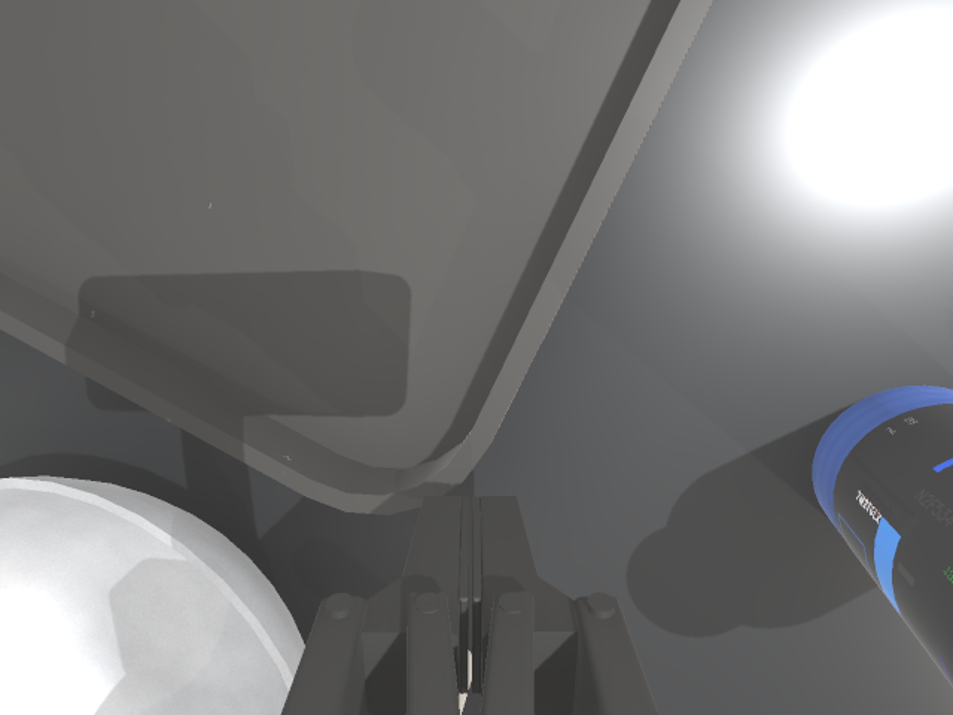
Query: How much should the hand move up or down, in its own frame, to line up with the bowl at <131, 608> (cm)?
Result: That's 6.9 centimetres down, gripper frame.
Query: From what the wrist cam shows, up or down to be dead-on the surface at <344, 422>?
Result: I'd say up.
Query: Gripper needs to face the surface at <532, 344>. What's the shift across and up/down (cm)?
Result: About 1.5 centimetres right and 4.4 centimetres up.
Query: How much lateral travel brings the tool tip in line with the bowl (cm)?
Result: Best guess: 12.4 centimetres left.
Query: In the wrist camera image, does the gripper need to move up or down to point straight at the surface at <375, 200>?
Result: The answer is up.
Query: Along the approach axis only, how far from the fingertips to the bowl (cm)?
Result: It's 5.4 centimetres.
